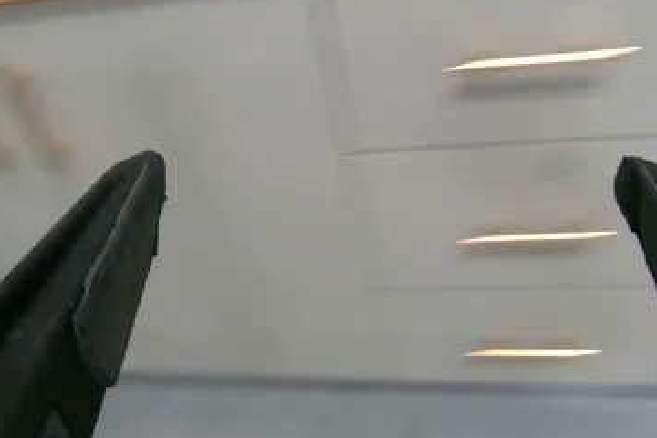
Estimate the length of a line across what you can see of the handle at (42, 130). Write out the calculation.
True span: about 13.5 cm
Edges: (7, 65), (62, 167)
Span in the image = sqrt((62 - 7)^2 + (167 - 65)^2) = 116 px
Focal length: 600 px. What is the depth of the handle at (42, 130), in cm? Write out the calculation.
Distance = focal length * true span / span in the image = 600 * 13.5 / 116 = 69.8 cm
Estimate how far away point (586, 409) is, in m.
0.934
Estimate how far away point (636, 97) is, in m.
0.580
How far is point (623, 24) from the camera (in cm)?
53.6
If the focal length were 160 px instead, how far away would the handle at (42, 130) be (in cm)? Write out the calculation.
Distance = focal length * true span / span in the image = 160 * 13.5 / 116 = 18.6 cm
